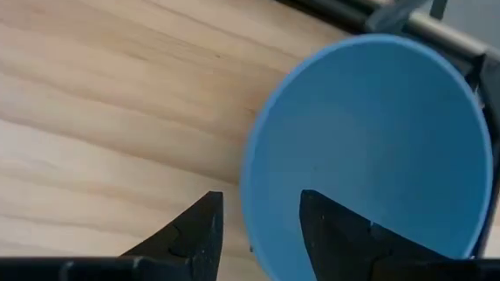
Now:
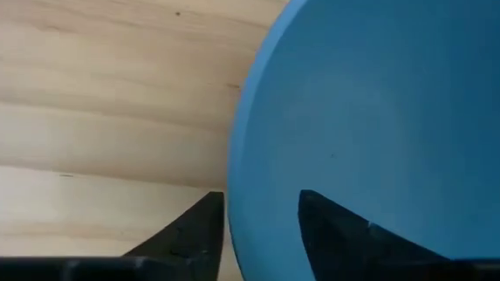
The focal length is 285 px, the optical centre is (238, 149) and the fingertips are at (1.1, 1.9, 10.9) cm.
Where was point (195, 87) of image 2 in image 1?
[222, 107]
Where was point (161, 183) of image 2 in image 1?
[188, 171]
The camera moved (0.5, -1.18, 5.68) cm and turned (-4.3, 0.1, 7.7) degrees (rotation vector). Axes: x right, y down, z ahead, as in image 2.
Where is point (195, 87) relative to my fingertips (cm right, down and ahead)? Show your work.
In image 1: (222, 107)
Lens distortion: small
With the camera's turn undone = (222, 107) rotated by (4.3, -0.1, -7.7) degrees = (214, 88)
Shift in x = 214 − 195 = 19 px
Pixels from centre = 214 − 238 = -24 px
Depth = (focal length × move right − pixels from centre × move ahead) / shift = (285 × 0.5 − (-24) × 5.68) / 19 = (142.5 − (-136.32)) / 19 = 278.82 / 19 = 14.7 cm
Right of the camera = (x − centre x) × depth / focal length = (195 − 238) × 14.7 / 285 = -2.2 cm
Down from the camera = (y − centre y) × depth / focal length = (87 − 149) × 14.7 / 285 = -3.2 cm
Offset = (right, down, depth) − fingertips = (-2.2, -3.2, 14.7) − (1.1, 1.9, 10.9) = (-3.3, -5.1, 3.8) cm
Between the fingers? no
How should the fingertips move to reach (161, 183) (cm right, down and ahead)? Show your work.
In image 1: (188, 171)
Lens distortion: small
With the camera's turn undone = (188, 171) rotated by (4.3, -0.1, -7.7) degrees = (190, 156)
Shift in x = 190 − 161 = 29 px
Pixels from centre = 190 − 238 = -48 px
Depth = (focal length × move right − pixels from centre × move ahead) / shift = (285 × 0.5 − (-48) × 5.68) / 29 = (142.5 − (-272.64)) / 29 = 415.14 / 29 = 14.3 cm
Right of the camera = (x − centre x) × depth / focal length = (161 − 238) × 14.3 / 285 = -3.9 cm
Down from the camera = (y − centre y) × depth / focal length = (183 − 149) × 14.3 / 285 = 1.7 cm
Offset = (right, down, depth) − fingertips = (-3.9, 1.7, 14.3) − (1.1, 1.9, 10.9) = (-5.0, -0.2, 3.4) cm
Between the fingers? no
